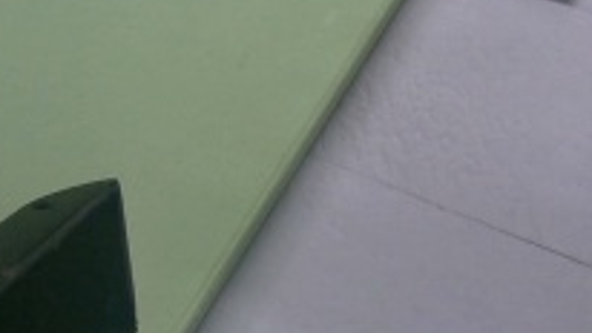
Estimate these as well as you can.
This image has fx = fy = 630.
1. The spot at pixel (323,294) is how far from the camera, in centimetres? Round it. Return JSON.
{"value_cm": 19}
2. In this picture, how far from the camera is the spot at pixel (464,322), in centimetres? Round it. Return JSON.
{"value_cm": 17}
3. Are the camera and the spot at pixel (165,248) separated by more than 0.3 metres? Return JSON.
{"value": false}
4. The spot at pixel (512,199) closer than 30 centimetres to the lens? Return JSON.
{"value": true}
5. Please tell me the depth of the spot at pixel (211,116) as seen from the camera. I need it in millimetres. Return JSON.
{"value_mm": 228}
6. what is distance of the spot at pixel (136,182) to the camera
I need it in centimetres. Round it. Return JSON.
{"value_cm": 22}
